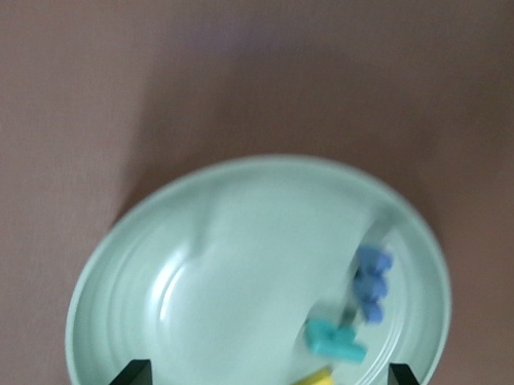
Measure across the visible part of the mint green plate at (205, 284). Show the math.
Physical size: about 19.5 cm
Edge pixels: (68, 315), (448, 315)
Size in the image = 448 - 68 = 380 px
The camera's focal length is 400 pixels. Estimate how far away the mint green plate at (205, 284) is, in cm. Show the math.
Distance from the camera = focal length * physical size / size in the image = 400 * 19.5 / 380 = 20.5 cm
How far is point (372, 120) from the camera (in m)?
0.206
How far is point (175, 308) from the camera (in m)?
0.217
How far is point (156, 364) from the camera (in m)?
0.225
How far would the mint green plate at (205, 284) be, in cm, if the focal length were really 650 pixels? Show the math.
Distance from the camera = focal length * physical size / size in the image = 650 * 19.5 / 380 = 33.4 cm
